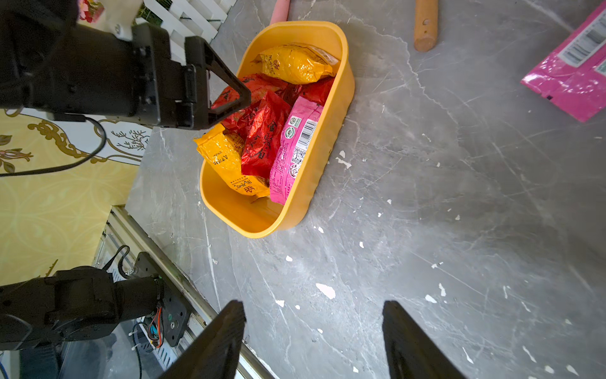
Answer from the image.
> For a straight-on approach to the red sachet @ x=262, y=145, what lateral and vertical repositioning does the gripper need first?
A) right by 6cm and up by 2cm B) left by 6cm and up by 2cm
B
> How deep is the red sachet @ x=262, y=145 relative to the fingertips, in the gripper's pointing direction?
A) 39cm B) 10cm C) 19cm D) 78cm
C
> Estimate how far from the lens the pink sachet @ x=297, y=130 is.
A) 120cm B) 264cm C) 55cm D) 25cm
D
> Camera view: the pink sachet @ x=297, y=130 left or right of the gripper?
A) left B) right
A
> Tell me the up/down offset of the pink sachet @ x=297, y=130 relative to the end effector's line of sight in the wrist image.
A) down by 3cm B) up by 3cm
B
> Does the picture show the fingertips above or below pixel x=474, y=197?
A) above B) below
B
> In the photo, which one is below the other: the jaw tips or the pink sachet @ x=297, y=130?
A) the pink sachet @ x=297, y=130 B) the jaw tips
B
